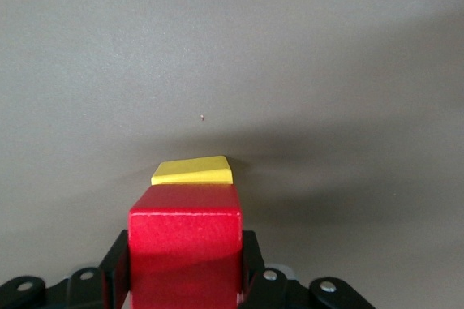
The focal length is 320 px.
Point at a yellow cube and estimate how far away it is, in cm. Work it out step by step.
Position in the image: (192, 170)
Endpoints: (155, 171), (230, 169)
Span in pixels = √((230 − 155)² + (171 − 169)²) = 75 px
Physical span ≈ 5.0 cm
Distance = focal length × physical span / span in pixels = 320 × 5.0 / 75 = 21.3 cm
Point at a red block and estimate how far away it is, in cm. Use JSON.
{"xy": [186, 249], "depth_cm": 13.9}
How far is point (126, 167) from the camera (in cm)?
23.6
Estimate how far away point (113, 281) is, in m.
0.121
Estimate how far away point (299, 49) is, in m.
0.231
